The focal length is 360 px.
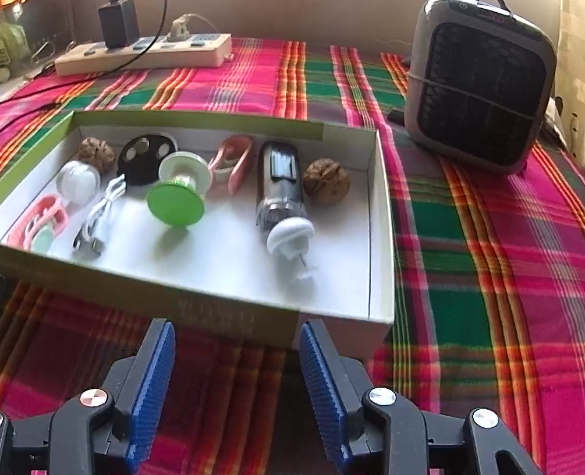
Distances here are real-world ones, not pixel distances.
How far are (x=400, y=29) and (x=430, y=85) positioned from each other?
0.35 metres

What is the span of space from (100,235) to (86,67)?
360 millimetres

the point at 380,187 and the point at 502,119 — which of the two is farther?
the point at 502,119

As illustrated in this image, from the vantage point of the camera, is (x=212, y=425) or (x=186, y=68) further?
(x=186, y=68)

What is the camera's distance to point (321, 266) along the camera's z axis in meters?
0.20

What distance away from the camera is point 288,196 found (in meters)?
0.20

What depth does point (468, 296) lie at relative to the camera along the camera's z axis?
189 mm

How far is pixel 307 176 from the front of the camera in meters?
0.22

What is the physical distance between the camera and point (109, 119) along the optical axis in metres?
0.25

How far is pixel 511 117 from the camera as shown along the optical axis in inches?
9.02

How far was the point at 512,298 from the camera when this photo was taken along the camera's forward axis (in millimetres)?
190

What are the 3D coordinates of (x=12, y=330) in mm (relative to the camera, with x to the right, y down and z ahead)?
(-151, 52, 147)

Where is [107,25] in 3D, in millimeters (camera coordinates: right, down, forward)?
(-239, -293, 377)

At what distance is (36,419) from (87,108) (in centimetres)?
35.7

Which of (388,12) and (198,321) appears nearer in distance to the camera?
(198,321)

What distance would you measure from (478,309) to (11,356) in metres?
0.26

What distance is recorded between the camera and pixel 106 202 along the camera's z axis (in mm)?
202

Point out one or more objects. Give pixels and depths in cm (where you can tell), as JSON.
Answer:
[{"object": "white knob", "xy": [291, 234], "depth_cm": 18.4}, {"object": "dark bottle", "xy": [282, 185], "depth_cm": 20.6}, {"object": "box", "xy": [382, 220]}]
